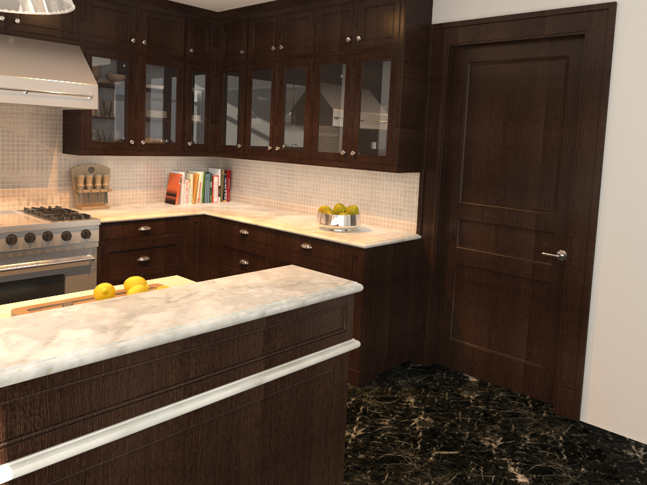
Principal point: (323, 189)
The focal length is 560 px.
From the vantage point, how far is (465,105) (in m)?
3.69

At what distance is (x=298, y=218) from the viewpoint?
4385 mm

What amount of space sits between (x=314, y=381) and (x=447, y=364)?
243 centimetres

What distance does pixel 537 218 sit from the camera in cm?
339

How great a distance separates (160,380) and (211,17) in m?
4.07

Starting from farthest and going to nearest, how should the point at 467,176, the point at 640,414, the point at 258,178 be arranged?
the point at 258,178 > the point at 467,176 > the point at 640,414

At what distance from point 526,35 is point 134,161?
3215 millimetres

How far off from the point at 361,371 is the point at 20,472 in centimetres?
265

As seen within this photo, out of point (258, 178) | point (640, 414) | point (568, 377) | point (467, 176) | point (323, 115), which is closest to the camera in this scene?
point (640, 414)

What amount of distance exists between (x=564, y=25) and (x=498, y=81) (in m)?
0.52

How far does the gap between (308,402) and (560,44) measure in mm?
2609

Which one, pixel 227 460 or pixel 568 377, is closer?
pixel 227 460

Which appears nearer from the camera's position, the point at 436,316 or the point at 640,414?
the point at 640,414

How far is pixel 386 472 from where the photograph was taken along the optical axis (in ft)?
8.55

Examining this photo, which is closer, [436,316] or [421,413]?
[421,413]

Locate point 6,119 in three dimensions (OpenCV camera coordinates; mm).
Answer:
(-2266, -505, 3981)

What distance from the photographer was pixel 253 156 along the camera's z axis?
460 cm

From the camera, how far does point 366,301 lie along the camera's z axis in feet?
11.4

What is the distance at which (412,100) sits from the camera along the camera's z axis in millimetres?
3678

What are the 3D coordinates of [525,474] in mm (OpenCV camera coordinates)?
(954, 1347, 2637)

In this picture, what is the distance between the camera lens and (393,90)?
11.9 feet

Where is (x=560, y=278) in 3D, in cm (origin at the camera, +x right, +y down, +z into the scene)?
(141, 53, 331)

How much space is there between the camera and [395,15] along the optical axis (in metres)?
3.58
